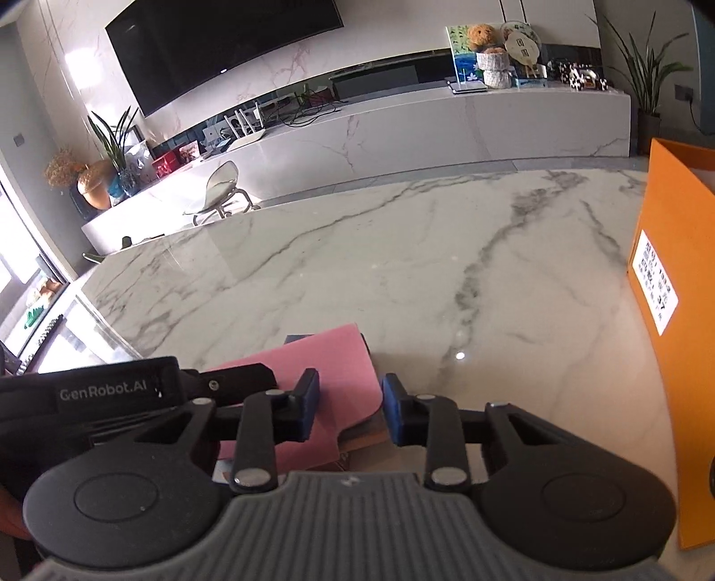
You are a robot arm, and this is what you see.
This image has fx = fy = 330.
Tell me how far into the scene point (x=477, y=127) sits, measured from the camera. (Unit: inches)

It's roughly 46.1 inches from the lens.

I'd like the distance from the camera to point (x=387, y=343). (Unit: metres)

That's 0.237 metres.

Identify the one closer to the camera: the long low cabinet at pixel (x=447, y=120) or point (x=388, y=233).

It looks like point (x=388, y=233) is nearer.

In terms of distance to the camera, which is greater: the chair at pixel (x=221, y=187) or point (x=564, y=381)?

The chair at pixel (x=221, y=187) is deeper.

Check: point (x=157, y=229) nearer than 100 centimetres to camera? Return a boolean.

false

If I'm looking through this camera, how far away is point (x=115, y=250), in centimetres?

Looks like 207.0 centimetres.

